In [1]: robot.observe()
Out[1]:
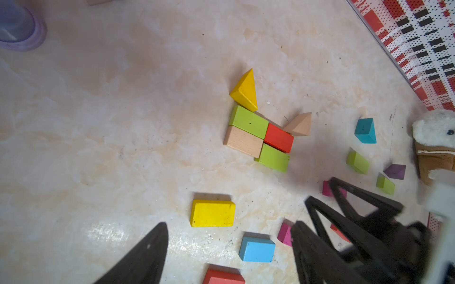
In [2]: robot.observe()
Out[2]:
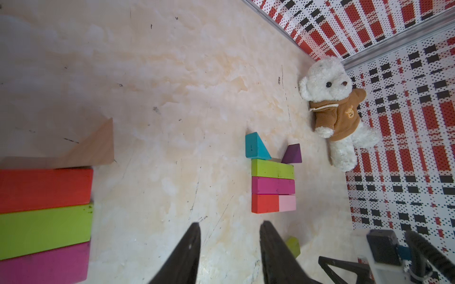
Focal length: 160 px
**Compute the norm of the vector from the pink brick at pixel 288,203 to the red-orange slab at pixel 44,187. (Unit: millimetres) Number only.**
345

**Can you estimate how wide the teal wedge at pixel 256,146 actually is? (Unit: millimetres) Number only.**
36

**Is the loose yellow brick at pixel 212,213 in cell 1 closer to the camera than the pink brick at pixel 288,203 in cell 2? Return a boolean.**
True

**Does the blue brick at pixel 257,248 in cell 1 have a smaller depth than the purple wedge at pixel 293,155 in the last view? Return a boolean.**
True

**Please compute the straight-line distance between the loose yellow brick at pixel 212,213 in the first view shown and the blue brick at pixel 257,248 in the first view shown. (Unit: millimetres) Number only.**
99

